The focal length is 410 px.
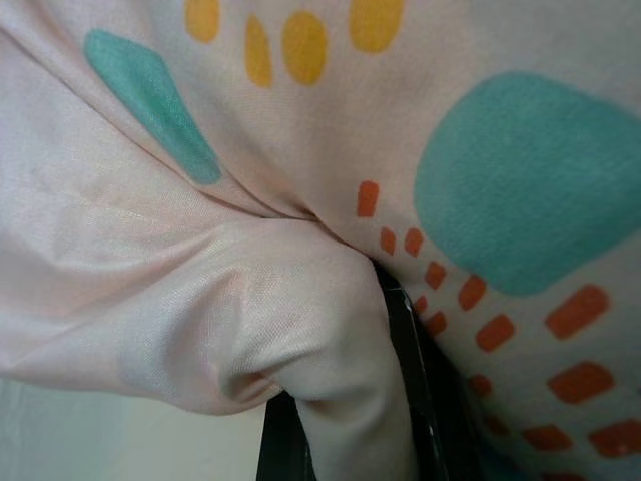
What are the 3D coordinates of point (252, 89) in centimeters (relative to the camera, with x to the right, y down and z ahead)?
(-1.1, -2.3, 6.2)

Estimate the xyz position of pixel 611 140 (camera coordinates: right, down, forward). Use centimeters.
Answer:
(3.3, -1.1, 4.6)

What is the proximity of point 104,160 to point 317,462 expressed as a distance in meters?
0.076

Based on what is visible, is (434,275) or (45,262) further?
(45,262)

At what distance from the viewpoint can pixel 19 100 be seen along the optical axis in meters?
0.097

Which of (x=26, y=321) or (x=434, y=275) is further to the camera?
(x=26, y=321)

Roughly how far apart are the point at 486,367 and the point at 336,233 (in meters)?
0.033

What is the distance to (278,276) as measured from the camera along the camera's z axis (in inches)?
2.42

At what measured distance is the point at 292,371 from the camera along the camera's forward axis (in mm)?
57

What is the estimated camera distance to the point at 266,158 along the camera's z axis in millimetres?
70

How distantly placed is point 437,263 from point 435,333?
16 mm

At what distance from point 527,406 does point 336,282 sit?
0.039m

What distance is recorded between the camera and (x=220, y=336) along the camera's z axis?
62mm

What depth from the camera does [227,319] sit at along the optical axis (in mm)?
61

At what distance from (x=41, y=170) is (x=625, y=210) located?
0.113 m

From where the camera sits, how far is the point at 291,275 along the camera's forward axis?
0.203ft

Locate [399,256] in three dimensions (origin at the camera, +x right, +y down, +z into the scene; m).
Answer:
(0.012, 0.003, 0.068)

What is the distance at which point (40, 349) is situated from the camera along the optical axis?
0.289 feet

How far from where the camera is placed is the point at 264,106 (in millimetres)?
63

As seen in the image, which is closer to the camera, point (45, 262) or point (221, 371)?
point (221, 371)

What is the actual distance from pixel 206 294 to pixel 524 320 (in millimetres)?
48
